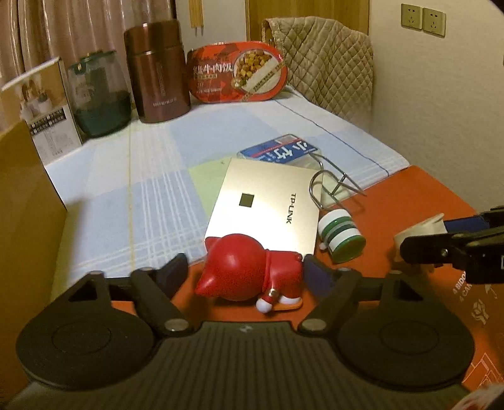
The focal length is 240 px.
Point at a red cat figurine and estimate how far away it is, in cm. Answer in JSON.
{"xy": [240, 269], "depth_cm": 13.6}
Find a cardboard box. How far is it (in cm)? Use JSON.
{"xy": [49, 131], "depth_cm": 30.6}
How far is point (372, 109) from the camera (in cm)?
78.0
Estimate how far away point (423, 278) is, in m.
0.151
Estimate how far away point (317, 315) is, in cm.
6.4
